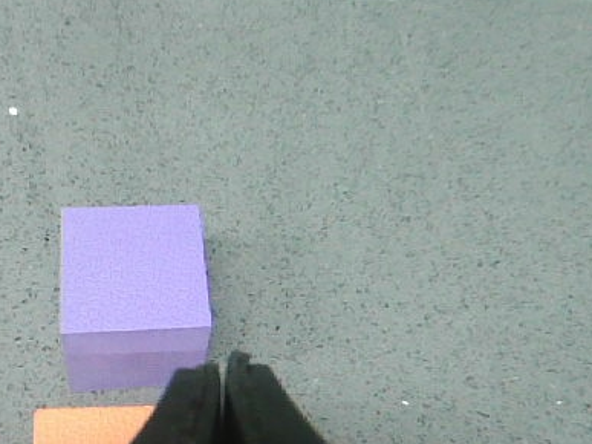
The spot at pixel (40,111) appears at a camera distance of 16.7 inches.
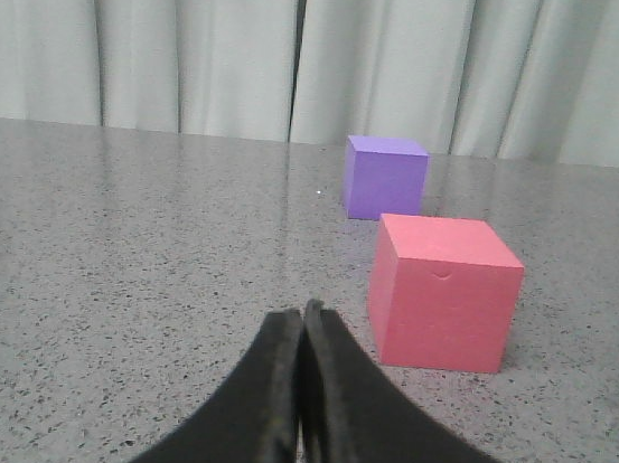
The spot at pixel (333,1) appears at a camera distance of 25.8 inches.
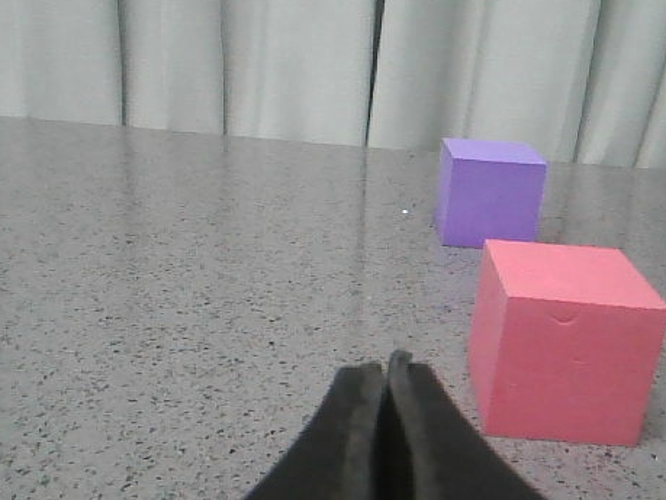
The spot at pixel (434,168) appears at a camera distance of 25.6 inches.
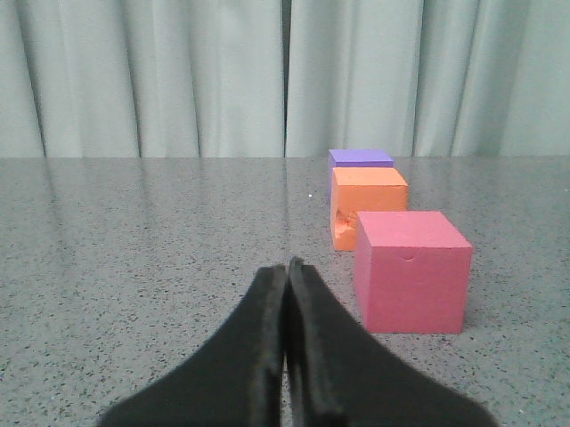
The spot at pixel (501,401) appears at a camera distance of 8.8 inches.
